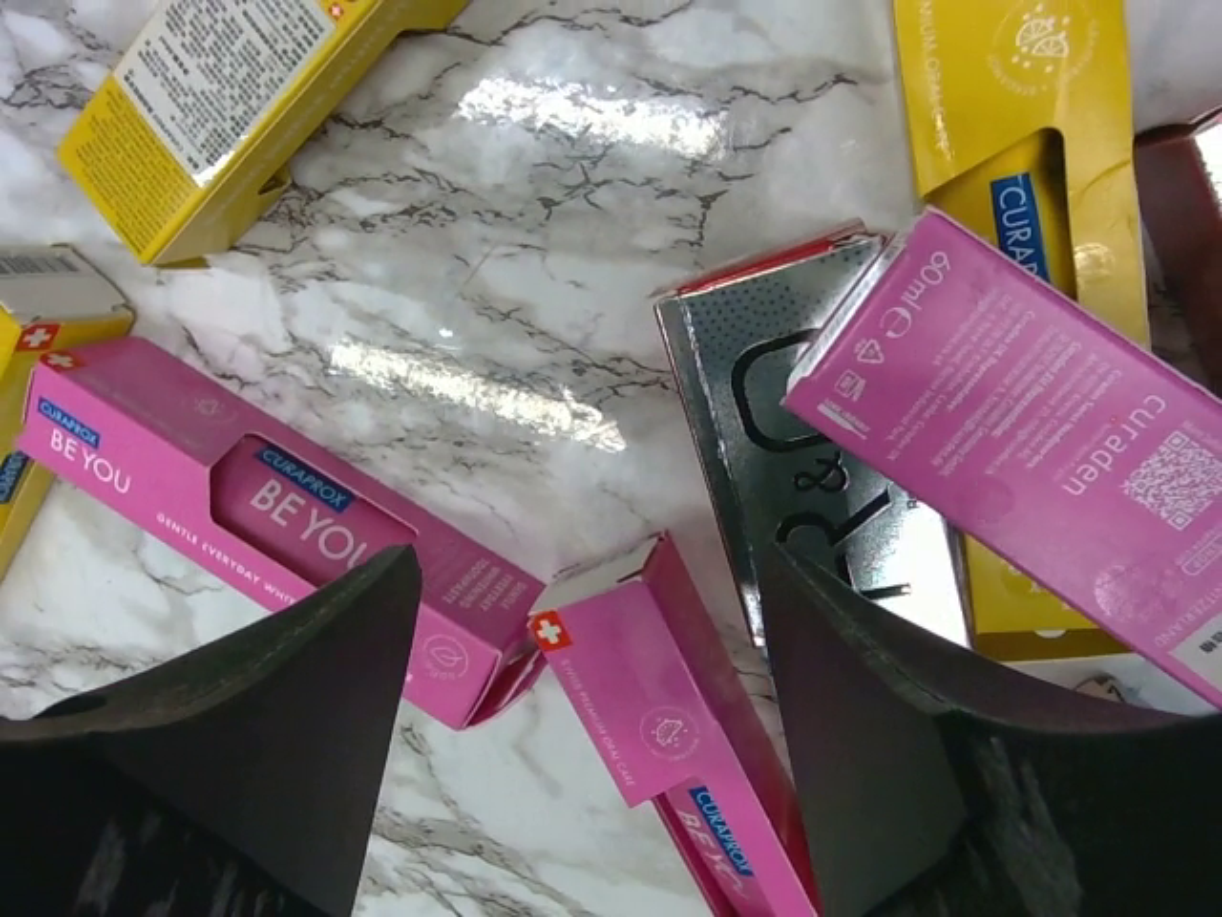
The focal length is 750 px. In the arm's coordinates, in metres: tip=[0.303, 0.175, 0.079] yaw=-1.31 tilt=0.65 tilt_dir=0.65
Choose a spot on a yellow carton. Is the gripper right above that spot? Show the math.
Yellow carton: at (180, 148)
Going straight down, the gripper lands at: (659, 471)
Offset right in the picture ≈ -0.110 m
Offset up in the picture ≈ 0.086 m
Picture right, in the arm's axes = (cos(yaw), sin(yaw)) = (cos(-1.31), sin(-1.31)) = (0.258, -0.966)
Picture up, in the arm's axes = (-sin(yaw), cos(yaw)) = (0.966, 0.258)
Move = offset right × picture right + offset up × picture up = -0.110 × (0.258, -0.966) + 0.086 × (0.966, 0.258) = (0.055, 0.128) m
Target = tip + move = (0.303, 0.175) + (0.055, 0.128) = (0.358, 0.303) m
Distance to move = √(0.055² + 0.128²) = 0.139 m
Lined up (within 0.02 m)? 0.139 ≥ 0.02, so no
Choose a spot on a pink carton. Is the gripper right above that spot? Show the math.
Pink carton: at (125, 421)
Going straight down, the gripper lands at: (659, 471)
Offset right in the picture ≈ -0.144 m
Offset up in the picture ≈ 0.017 m
Picture right, in the arm's axes = (cos(yaw), sin(yaw)) = (cos(-1.31), sin(-1.31)) = (0.258, -0.966)
Picture up, in the arm's axes = (-sin(yaw), cos(yaw)) = (0.966, 0.258)
Move = offset right × picture right + offset up × picture up = -0.144 × (0.258, -0.966) + 0.017 × (0.966, 0.258) = (-0.021, 0.143) m
Target = tip + move = (0.303, 0.175) + (-0.021, 0.143) = (0.282, 0.318) m
Distance to move = √((-0.021)² + 0.143²) = 0.145 m
Lined up (within 0.02 m)? 0.145 ≥ 0.02, so no
